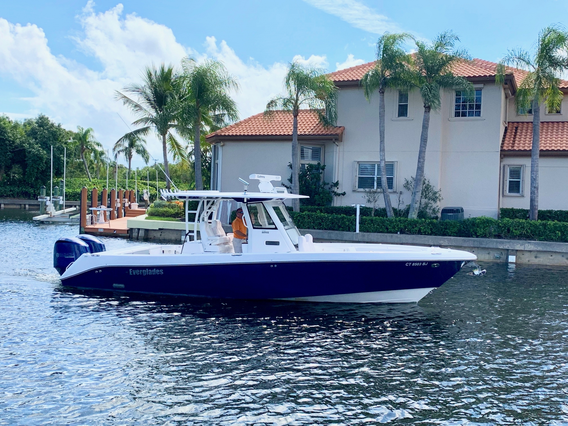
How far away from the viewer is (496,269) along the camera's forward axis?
17547mm

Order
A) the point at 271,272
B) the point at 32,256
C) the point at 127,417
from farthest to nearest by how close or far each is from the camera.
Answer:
the point at 32,256, the point at 271,272, the point at 127,417

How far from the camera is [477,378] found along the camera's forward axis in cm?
786

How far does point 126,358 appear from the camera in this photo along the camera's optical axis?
27.5 ft

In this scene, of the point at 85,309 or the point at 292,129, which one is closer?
the point at 85,309

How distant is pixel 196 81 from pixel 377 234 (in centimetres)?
1169

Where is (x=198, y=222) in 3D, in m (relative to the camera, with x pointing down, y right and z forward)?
(0.24, -2.08, 12.62)

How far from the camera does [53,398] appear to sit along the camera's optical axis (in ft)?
22.5

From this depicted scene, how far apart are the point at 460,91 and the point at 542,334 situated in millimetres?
15204

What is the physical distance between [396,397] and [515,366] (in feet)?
8.35

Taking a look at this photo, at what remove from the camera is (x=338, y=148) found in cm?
2502

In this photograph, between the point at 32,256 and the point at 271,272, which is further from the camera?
the point at 32,256

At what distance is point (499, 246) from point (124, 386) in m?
15.9

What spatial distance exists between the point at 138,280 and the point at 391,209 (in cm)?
1372

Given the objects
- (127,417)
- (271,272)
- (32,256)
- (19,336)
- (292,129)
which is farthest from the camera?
(292,129)

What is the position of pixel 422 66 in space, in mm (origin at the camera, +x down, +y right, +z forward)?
(-6110, 5769, 21688)

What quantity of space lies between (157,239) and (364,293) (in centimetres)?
1568

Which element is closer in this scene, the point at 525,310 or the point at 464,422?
the point at 464,422

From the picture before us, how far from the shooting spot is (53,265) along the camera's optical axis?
14.1m

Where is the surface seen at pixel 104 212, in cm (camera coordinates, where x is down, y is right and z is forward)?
(-1, -1032, 2983)

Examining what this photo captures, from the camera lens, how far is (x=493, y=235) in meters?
19.9

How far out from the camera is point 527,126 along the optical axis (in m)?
25.6

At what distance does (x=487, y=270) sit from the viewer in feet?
56.1
